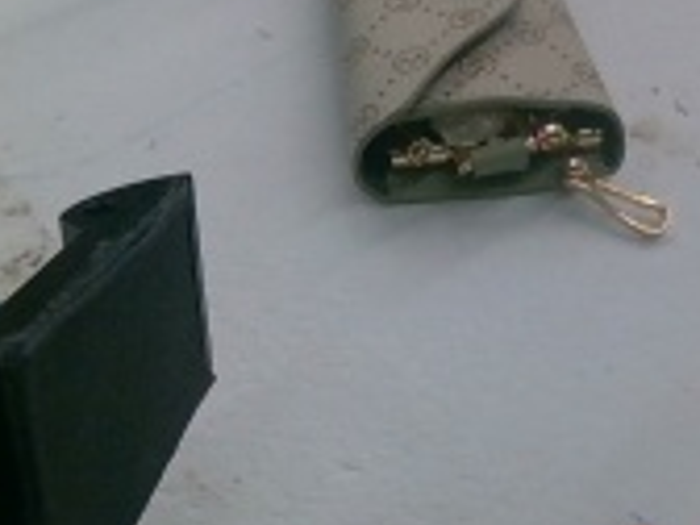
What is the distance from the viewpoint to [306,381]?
0.575 ft

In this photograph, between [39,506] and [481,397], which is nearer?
[39,506]

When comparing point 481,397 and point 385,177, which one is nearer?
point 481,397

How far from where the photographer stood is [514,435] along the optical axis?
165mm

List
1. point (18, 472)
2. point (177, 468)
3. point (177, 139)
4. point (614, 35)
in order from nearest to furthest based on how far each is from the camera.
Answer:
point (18, 472)
point (177, 468)
point (177, 139)
point (614, 35)

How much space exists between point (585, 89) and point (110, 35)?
13.3 cm

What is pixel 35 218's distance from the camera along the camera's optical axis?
208 millimetres

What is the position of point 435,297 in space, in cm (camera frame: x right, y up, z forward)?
(1.8, -0.7, 18.7)

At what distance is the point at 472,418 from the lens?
167 millimetres

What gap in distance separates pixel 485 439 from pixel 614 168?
75 millimetres

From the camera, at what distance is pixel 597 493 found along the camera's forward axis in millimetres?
156

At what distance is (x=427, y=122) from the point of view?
201mm

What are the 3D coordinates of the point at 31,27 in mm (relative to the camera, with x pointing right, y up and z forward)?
(-87, 65, 259)

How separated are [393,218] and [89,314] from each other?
0.127 meters

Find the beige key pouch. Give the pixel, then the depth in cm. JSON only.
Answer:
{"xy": [477, 39], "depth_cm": 20.2}

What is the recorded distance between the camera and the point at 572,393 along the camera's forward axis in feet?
0.557

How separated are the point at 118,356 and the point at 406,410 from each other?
0.302 ft

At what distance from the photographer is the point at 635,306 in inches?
7.19
